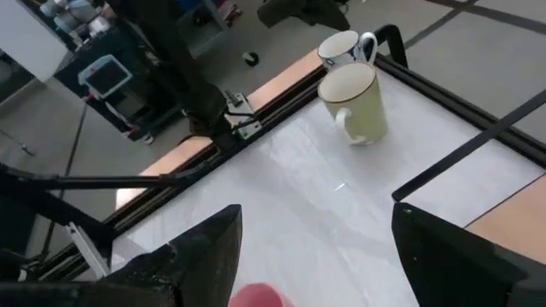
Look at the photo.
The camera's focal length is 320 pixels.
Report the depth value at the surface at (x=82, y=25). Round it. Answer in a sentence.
From the viewpoint of this photo, the surface at (x=82, y=25) is 226 centimeters away.

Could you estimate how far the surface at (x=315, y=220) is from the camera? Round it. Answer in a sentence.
The surface at (x=315, y=220) sits 51 centimeters from the camera.

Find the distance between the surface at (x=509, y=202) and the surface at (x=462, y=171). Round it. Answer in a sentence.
The distance of the surface at (x=509, y=202) from the surface at (x=462, y=171) is about 10 centimeters.

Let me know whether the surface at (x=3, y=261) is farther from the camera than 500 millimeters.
Yes.

